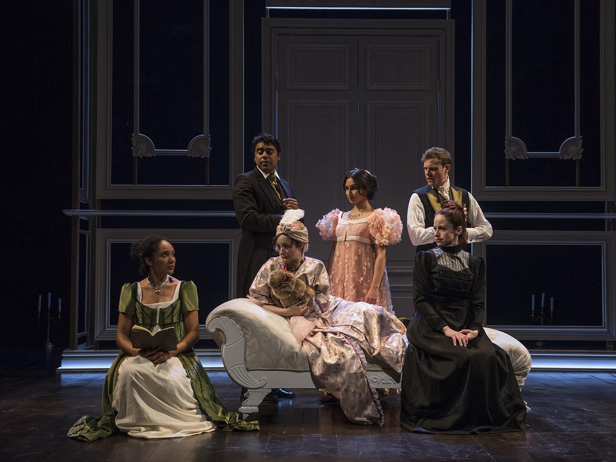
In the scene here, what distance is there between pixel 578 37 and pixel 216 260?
3765 mm

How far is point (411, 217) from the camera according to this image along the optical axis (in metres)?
4.22

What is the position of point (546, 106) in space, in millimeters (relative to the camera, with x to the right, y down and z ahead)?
(2127, -1110, 5528)

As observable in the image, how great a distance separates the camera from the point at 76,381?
4.61m

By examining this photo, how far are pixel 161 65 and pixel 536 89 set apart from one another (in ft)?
10.9

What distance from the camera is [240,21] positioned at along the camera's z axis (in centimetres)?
549

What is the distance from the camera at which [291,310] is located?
3.51 metres

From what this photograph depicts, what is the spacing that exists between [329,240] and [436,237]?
1.74 metres

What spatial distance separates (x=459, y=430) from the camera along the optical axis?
316cm

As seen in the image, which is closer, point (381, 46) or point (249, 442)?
point (249, 442)

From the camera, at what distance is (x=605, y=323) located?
5.42 m

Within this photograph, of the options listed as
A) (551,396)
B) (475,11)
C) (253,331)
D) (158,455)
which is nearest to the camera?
(158,455)

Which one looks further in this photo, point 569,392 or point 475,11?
point 475,11

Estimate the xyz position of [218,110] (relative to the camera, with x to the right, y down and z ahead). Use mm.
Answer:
(-796, -1070, 5490)

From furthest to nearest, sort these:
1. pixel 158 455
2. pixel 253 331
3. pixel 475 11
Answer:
pixel 475 11 → pixel 253 331 → pixel 158 455

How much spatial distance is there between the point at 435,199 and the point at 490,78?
6.23ft

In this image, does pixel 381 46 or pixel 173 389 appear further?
pixel 381 46

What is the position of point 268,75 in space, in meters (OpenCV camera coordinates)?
(-0.35, -1.39, 5.53)

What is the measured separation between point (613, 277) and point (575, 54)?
200cm

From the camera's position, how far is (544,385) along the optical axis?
4520 millimetres

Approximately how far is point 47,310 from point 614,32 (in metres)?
5.93

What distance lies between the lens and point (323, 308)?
3633 mm

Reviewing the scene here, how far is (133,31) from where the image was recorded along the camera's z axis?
5453 millimetres
